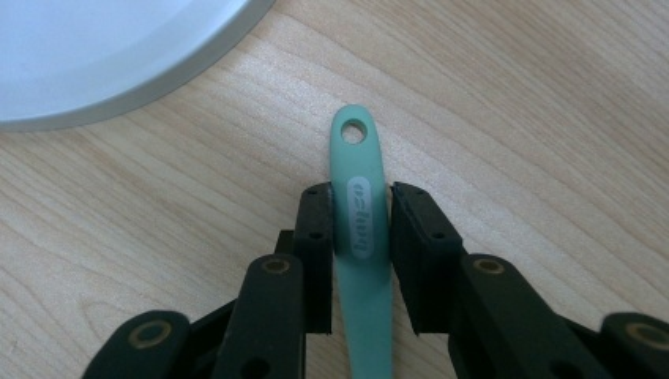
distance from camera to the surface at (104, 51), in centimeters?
10.3 centimeters
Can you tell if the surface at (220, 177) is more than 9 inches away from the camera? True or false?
False
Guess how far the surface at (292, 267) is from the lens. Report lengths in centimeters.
6.7 centimeters
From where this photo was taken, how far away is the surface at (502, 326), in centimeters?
5.3 centimeters
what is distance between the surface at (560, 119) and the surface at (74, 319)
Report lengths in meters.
0.173 meters
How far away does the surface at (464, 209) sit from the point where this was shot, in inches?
4.4 inches
